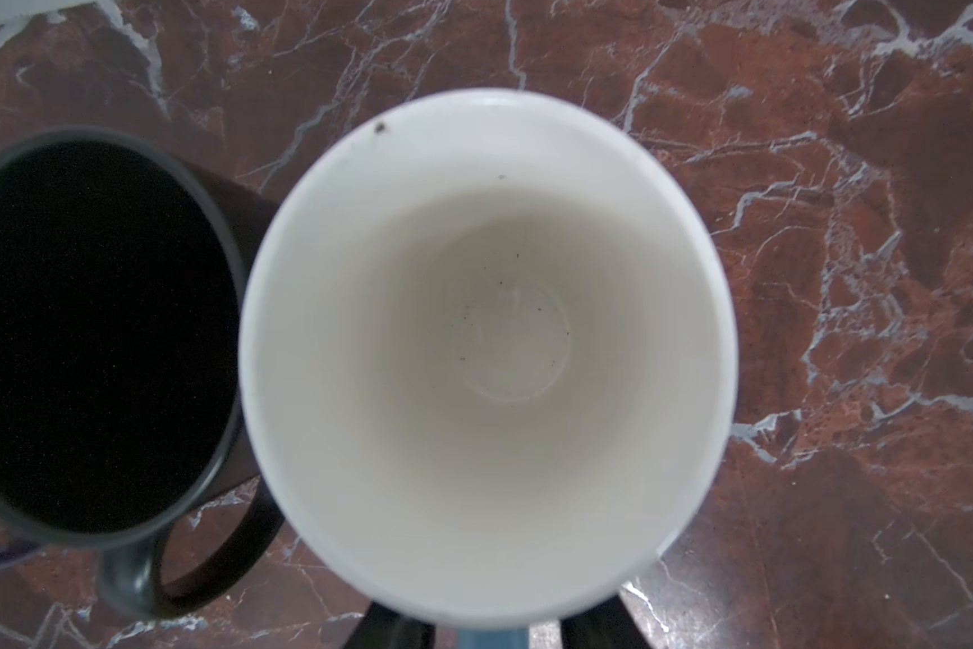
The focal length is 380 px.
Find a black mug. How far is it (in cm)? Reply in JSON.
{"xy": [104, 238], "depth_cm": 10.4}
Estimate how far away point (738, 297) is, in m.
0.157
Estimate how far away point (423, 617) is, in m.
0.064
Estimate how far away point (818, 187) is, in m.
0.154
